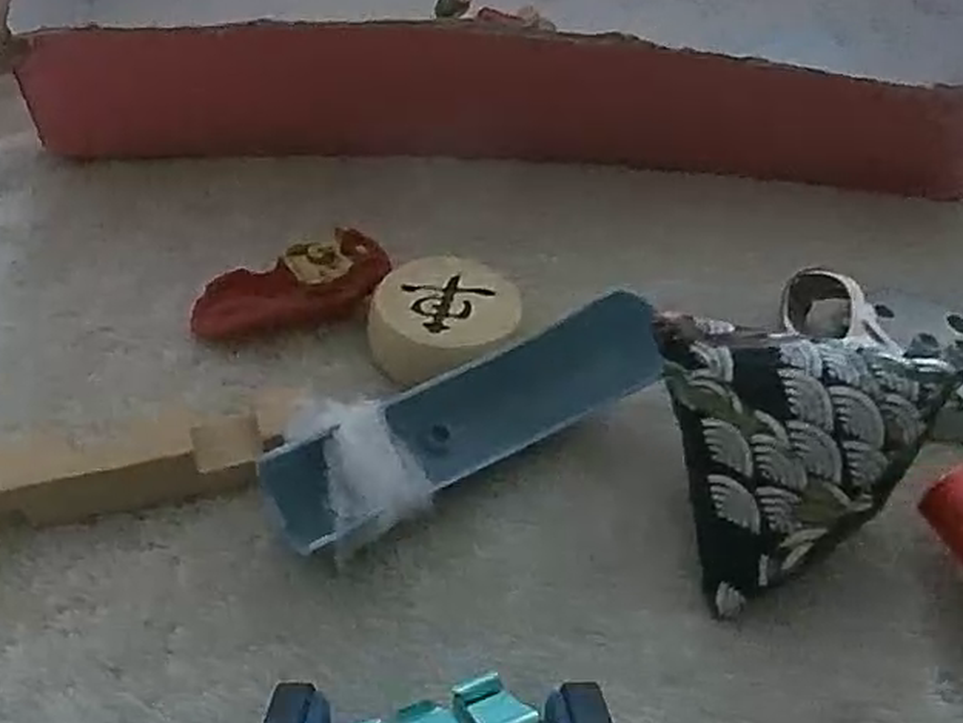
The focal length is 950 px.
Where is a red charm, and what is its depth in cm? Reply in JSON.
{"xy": [321, 278], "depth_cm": 18.1}
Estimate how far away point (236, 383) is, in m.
0.181
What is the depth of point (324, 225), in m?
0.215
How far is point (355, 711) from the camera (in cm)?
13.8
